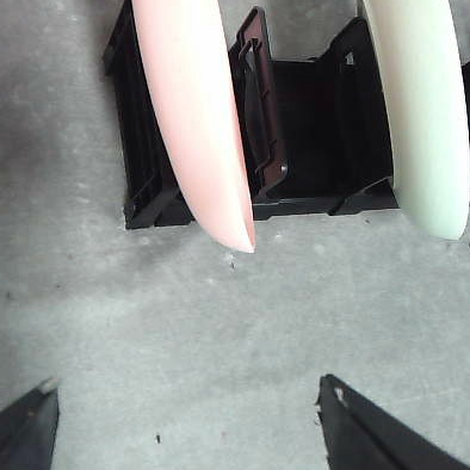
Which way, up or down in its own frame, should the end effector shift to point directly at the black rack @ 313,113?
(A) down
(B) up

(B)

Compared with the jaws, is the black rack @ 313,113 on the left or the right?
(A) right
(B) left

(A)

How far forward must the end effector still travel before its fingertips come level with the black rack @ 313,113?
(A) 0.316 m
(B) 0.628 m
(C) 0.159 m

(A)

